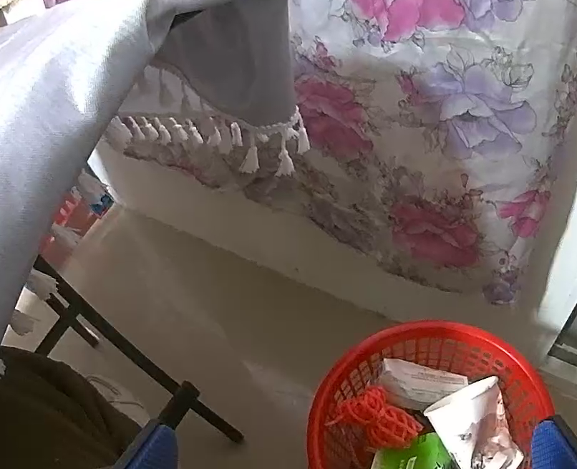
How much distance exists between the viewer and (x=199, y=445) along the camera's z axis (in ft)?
2.50

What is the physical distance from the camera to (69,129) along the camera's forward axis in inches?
5.95

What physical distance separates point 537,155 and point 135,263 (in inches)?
40.89

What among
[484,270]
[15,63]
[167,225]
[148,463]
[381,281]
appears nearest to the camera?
[148,463]

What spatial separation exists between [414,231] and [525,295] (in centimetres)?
23.6

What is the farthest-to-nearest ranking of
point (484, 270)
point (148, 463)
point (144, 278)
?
point (144, 278) → point (484, 270) → point (148, 463)

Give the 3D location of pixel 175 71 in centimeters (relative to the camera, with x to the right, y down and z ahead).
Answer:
(-9.3, -13.3, 33.3)

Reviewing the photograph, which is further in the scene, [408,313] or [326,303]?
[326,303]

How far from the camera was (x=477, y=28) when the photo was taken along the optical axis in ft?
0.93

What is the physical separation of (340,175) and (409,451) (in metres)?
0.33

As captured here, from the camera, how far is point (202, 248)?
112.2 centimetres

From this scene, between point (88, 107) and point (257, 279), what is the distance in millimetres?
870

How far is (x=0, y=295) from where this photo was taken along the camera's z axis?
0.447 ft

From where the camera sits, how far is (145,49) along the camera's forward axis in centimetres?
17.1

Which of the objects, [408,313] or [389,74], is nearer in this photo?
[389,74]

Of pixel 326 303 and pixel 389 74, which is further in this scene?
pixel 326 303

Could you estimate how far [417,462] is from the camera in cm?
32.8

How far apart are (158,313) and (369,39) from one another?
32.59 inches

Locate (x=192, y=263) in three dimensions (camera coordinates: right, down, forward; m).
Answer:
(-0.243, 0.069, 1.093)

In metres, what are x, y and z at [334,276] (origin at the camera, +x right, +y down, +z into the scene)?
(0.091, 0.082, 0.868)

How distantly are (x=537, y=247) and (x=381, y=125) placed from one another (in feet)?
0.86

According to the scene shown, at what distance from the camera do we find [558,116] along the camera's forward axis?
296 millimetres

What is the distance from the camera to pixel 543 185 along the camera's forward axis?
0.35m
